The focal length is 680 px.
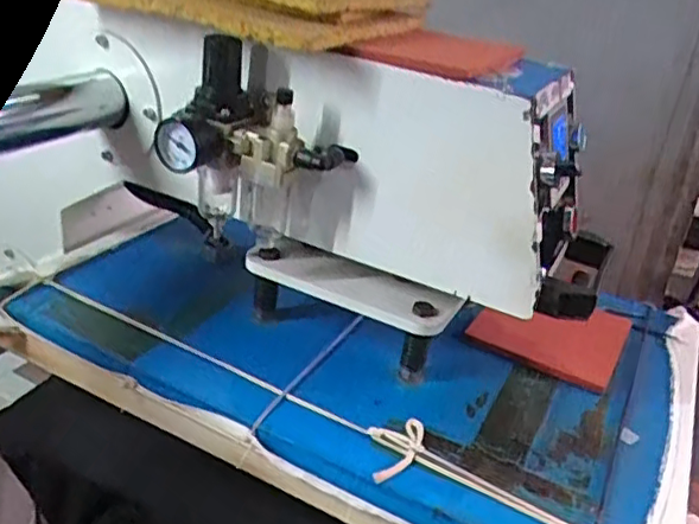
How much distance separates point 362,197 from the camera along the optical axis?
1.785ft

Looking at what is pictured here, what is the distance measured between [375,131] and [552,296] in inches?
7.14

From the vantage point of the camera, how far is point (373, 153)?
520mm

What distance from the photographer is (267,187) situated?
526 mm

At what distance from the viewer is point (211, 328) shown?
658 millimetres

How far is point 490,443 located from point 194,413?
232mm

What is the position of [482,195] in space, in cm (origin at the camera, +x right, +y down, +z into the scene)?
(9.4, -4.7, 47.8)

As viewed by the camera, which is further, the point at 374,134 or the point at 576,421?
the point at 576,421

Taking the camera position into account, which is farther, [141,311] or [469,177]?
[141,311]

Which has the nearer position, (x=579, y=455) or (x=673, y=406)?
(x=579, y=455)

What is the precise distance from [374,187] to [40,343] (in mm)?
329

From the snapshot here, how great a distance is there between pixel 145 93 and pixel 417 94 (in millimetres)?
268

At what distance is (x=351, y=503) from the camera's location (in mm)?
480

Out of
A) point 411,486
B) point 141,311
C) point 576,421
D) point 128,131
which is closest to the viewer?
point 411,486

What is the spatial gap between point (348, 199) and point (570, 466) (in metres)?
0.266

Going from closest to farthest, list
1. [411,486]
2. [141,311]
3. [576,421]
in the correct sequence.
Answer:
[411,486] → [576,421] → [141,311]

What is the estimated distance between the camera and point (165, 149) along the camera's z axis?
51.4cm

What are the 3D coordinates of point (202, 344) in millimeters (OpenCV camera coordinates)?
(-143, 80, 659)

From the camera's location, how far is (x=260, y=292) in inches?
25.05

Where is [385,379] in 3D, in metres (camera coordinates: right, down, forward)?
(0.030, 0.099, 0.571)

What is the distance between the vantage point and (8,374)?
840 mm

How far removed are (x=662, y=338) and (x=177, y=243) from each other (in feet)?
1.708

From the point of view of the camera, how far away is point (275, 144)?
513 millimetres
